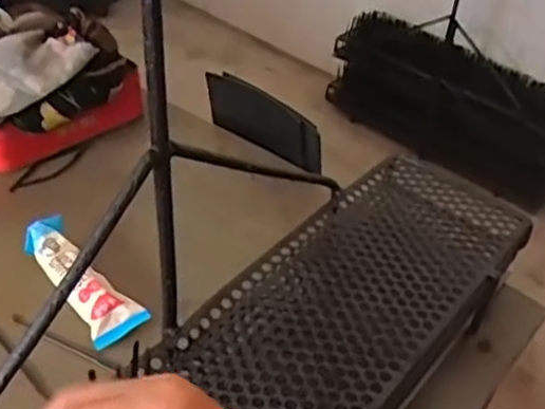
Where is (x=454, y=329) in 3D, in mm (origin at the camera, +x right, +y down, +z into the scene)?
(136, 93, 523)

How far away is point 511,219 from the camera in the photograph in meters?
0.625

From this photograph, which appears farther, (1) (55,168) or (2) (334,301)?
(1) (55,168)

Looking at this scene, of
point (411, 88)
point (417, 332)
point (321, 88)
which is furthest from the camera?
point (321, 88)

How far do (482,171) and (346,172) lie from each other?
1.156ft

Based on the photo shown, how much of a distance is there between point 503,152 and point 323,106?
0.471m

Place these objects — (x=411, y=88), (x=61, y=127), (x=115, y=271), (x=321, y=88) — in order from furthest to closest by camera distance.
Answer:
(x=321, y=88), (x=411, y=88), (x=61, y=127), (x=115, y=271)

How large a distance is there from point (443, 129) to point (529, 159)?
22.5 centimetres

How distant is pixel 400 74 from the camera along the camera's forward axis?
1.648m

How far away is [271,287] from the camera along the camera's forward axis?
1.712ft

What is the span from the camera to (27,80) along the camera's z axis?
0.695 m

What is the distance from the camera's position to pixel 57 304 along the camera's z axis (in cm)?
36.6

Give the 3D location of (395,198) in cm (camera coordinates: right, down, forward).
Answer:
(10.9, -0.6, 62.0)

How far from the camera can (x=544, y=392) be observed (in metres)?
1.281

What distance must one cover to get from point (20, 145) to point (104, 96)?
0.331 ft

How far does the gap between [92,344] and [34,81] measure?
0.285m

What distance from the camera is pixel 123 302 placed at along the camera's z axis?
575mm

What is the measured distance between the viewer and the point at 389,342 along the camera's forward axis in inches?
19.52

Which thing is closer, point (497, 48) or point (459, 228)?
point (459, 228)

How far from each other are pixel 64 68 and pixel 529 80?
1.299 m

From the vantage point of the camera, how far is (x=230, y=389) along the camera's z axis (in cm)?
46.5

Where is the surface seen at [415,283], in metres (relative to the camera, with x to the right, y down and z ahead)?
(0.111, 0.062, 0.542)
